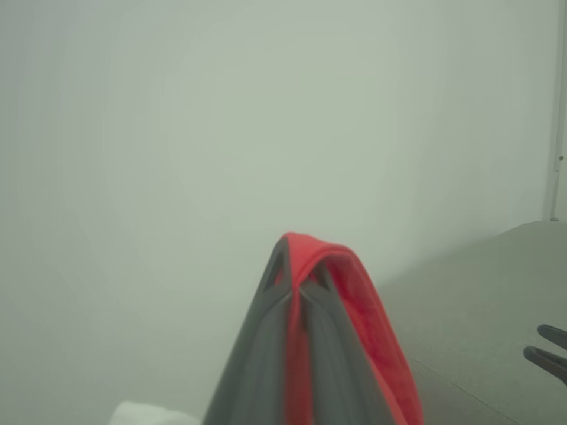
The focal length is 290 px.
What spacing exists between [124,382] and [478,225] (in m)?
1.218

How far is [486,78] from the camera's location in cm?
92.6

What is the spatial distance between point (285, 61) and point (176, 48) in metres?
0.220

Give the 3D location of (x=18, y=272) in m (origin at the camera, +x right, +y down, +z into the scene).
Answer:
(-0.433, 0.098, 0.469)

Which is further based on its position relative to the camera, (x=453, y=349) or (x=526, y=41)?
(x=526, y=41)

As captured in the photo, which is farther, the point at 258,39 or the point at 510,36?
the point at 510,36

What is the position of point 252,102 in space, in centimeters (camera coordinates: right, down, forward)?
(-6.3, -23.0, 61.0)

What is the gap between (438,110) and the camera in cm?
86.2

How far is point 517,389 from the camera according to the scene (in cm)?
36.9

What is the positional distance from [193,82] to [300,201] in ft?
1.121

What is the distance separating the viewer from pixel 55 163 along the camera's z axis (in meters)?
0.473

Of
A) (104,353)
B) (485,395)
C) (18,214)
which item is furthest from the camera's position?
(104,353)

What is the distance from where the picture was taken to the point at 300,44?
2.068 ft

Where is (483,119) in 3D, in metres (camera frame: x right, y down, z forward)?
(0.710, -0.332, 0.971)

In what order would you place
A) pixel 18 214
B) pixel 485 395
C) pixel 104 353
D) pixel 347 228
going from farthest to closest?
pixel 347 228, pixel 104 353, pixel 18 214, pixel 485 395

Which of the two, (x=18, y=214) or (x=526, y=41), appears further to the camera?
(x=526, y=41)

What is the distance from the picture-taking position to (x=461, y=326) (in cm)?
52.6

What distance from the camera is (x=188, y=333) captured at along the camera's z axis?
0.629m

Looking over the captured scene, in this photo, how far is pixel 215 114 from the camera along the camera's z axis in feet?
1.901

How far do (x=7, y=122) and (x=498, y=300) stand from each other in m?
0.949

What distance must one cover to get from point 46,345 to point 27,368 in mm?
51

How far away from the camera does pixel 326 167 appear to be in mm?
730

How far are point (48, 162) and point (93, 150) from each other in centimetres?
6.7
